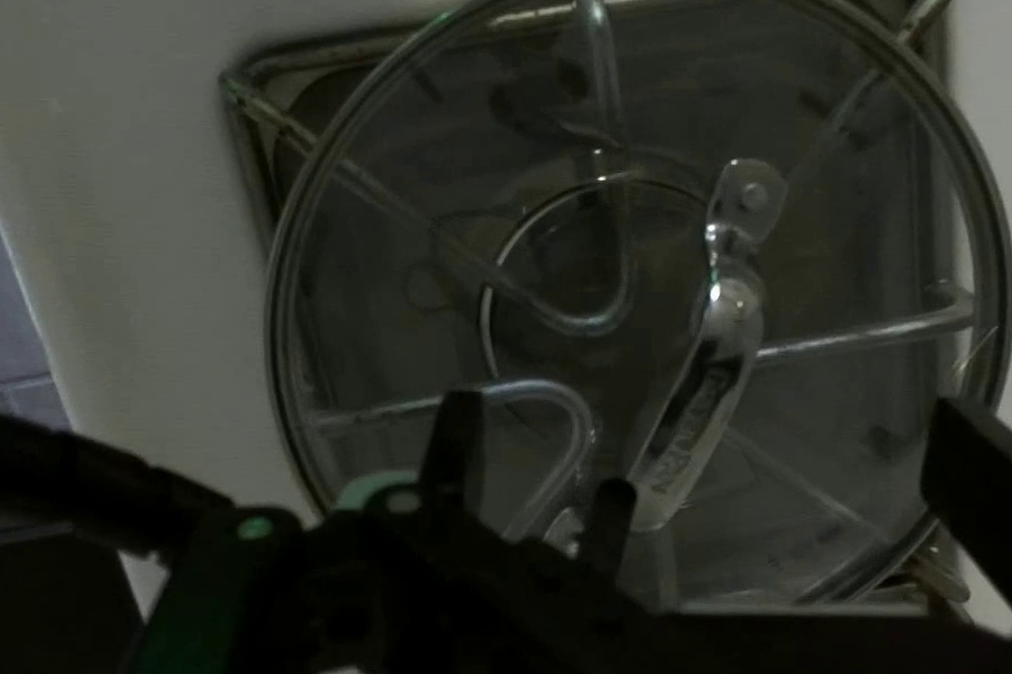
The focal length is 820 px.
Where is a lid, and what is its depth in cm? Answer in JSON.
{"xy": [640, 222], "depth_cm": 26.6}
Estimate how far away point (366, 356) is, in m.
0.280
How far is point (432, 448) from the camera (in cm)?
13.3
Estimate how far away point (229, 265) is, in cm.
25.7
